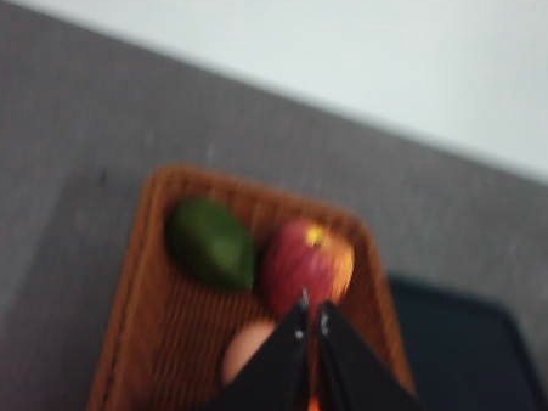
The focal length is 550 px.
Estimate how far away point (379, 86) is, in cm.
76.7
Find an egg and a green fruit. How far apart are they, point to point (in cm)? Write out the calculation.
Egg: at (252, 336), depth ≈ 36.9 cm
Green fruit: at (207, 238), depth ≈ 40.2 cm
Offset in the image plane ≈ 7.2 cm
Depth offset = 40.2 - 36.9 = 3.3 cm
Straight-line distance = √(offset in the image plane² + depth offset²) = √(7.2² + 3.3²) = 7.9 cm
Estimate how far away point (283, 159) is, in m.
0.628
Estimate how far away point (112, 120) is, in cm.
55.2
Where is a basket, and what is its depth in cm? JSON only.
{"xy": [171, 327], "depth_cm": 38.9}
